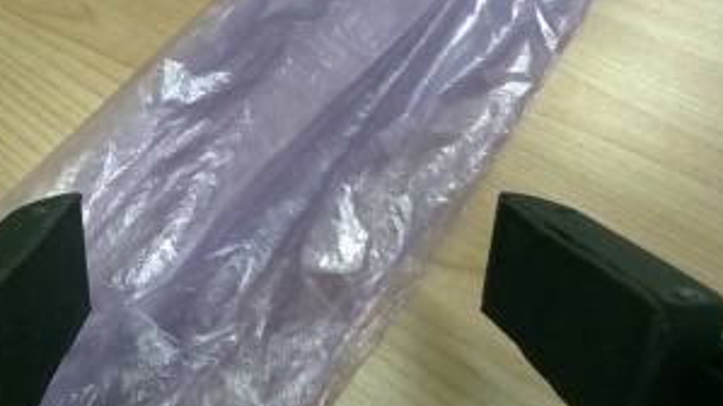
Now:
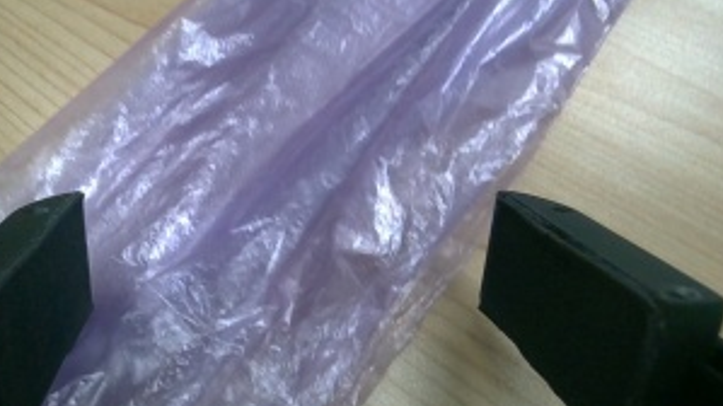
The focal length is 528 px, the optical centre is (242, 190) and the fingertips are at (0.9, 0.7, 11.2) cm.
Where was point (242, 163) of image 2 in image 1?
[220, 193]
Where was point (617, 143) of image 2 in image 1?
[564, 164]
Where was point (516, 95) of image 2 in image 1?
[471, 122]
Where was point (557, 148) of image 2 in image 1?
[509, 170]
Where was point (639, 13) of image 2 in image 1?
[586, 41]
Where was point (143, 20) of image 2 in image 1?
[131, 61]
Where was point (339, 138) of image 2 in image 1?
[303, 170]
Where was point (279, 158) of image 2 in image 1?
[252, 187]
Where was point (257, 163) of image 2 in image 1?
[234, 192]
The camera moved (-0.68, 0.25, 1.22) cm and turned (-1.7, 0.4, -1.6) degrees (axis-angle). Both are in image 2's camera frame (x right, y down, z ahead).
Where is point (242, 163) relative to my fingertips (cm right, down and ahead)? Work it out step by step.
In image 1: (220, 193)
Lens distortion: small
With the camera's turn undone = (220, 193) rotated by (1.7, -0.4, 1.6) degrees = (216, 177)
Parallax in x = 216 − 242 = -26 px
Pixels from centre = 216 − 242 = -26 px
Depth = (focal length × move right − pixels from centre × move ahead) / parallax = (528 × (-0.68) − (-26) × 1.22) / (-26) = (-359.04 − (-31.72)) / (-26) = -327.32 / (-26) = 12.6 cm
Right of the camera = (x − centre x) × depth / focal length = (242 − 242) × 12.6 / 528 = 0.0 cm
Down from the camera = (y − centre y) × depth / focal length = (163 − 190) × 12.6 / 528 = -0.6 cm
Offset = (right, down, depth) − fingertips = (0.0, -0.6, 12.6) − (0.9, 0.7, 11.2) = (-0.9, -1.3, 1.4) cm
Between the fingers? no
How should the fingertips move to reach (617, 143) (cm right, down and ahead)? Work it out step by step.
In image 1: (564, 164)
Lens distortion: small
With the camera's turn undone = (564, 164) rotated by (1.7, -0.4, 1.6) degrees = (560, 157)
Parallax in x = 560 − 617 = -57 px
Pixels from centre = 560 − 242 = 318 px
Depth = (focal length × move right − pixels from centre × move ahead) / parallax = (528 × (-0.68) − 318 × 1.22) / (-57) = (-359.04 − 387.96) / (-57) = -747 / (-57) = 13.1 cm
Right of the camera = (x − centre x) × depth / focal length = (617 − 242) × 13.1 / 528 = 9.3 cm
Down from the camera = (y − centre y) × depth / focal length = (143 − 190) × 13.1 / 528 = -1.2 cm
Offset = (right, down, depth) − fingertips = (9.3, -1.2, 13.1) − (0.9, 0.7, 11.2) = (8.4, -1.9, 1.9) cm
Between the fingers? no
